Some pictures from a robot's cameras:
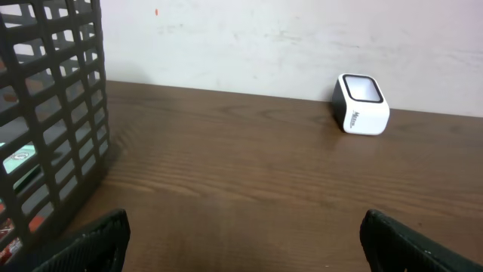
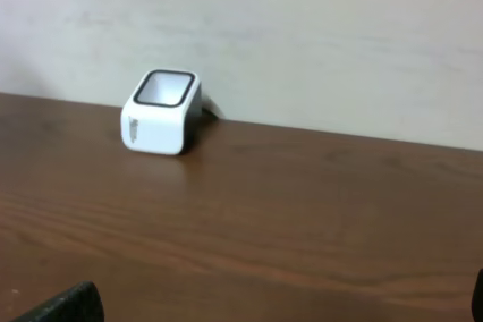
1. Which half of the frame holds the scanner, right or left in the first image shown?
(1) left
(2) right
2
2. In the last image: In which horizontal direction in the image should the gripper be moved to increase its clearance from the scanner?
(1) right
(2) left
1
